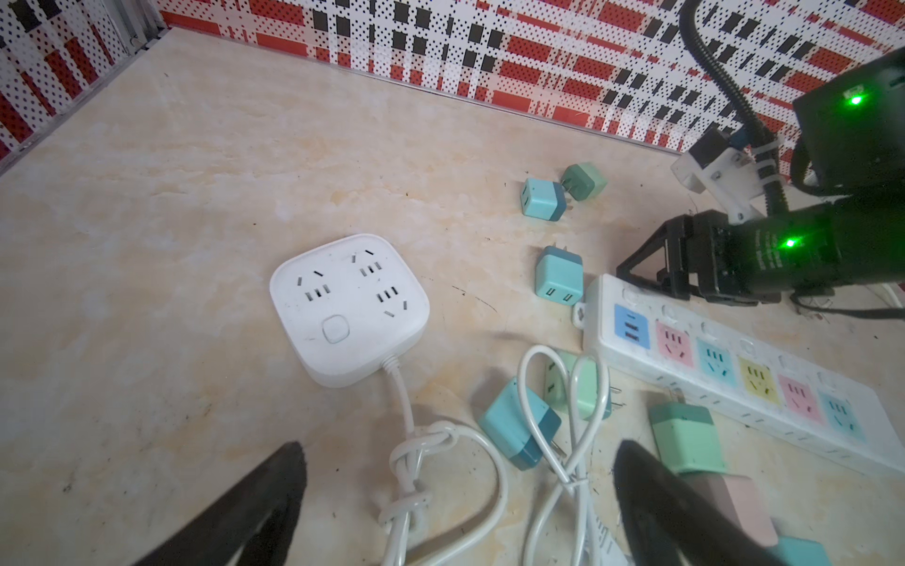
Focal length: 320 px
Prompt: If you rotated the image a half turn, which side of the white socket block seen at [347, 293] would the teal cube-shaped charger plug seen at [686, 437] be on, left or right?
Response: left

Prompt: Would panning the wrist camera slightly left bring the teal cube-shaped charger plug nearer the image centre?
Response: no

Prompt: If you widened the canvas to add room next to the power strip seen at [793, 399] on the side away from the white socket block seen at [347, 293], which edge would you extend, left or right?
Response: right

Prompt: If you had to point to where the power strip isn't, would you point left or right of centre?
Response: left

Prompt: If a banner gradually covered the image from the top down, which of the white socket block seen at [347, 293] or the teal cube-shaped charger plug would be hidden first?
Response: the white socket block

